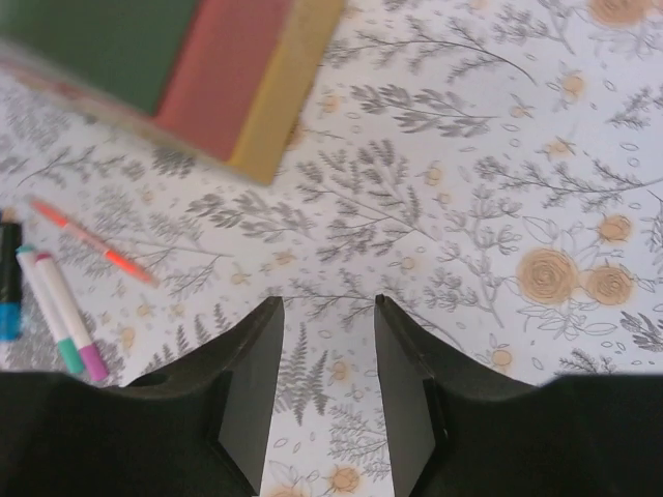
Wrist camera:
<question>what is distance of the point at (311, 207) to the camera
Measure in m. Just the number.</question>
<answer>0.319</answer>
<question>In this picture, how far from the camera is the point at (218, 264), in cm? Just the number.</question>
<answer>33.1</answer>
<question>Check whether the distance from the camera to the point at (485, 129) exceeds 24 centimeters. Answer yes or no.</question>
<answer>Yes.</answer>
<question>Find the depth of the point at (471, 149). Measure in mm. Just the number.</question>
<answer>299</answer>
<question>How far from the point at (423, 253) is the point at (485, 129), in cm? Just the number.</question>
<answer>10.1</answer>
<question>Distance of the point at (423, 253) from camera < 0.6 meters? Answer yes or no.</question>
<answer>Yes.</answer>
